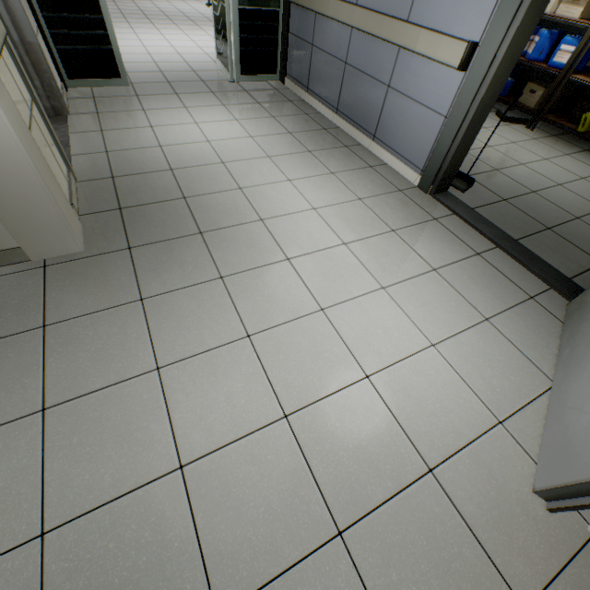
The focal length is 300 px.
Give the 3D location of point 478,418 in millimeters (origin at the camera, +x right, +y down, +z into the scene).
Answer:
(961, 643, 1542)

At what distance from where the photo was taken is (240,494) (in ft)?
4.03

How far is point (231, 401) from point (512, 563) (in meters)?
1.33

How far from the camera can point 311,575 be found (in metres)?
1.09

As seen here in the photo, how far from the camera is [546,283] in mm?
2270

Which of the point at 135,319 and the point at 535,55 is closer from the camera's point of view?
the point at 135,319

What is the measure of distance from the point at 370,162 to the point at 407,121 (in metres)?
0.52

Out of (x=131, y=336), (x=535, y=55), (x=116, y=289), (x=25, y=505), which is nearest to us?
(x=25, y=505)

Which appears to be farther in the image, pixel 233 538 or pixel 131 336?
pixel 131 336

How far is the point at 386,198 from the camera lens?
9.34ft

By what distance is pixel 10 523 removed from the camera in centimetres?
110

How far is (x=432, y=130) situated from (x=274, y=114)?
2.14 meters

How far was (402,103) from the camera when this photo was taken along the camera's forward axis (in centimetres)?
295

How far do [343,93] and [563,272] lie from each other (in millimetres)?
3070

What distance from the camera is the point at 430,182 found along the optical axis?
288 centimetres

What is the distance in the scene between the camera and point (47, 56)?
324cm

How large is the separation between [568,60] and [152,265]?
229 inches

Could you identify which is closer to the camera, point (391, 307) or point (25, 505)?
point (25, 505)

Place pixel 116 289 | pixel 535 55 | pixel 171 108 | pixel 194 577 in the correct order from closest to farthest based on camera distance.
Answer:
pixel 194 577, pixel 116 289, pixel 171 108, pixel 535 55

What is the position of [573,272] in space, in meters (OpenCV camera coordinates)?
(2.27, -0.18, 2.40)

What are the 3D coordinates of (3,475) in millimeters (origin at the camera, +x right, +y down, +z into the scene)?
(-1180, 729, 1193)

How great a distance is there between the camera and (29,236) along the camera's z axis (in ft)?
5.90

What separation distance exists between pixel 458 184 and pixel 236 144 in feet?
8.04
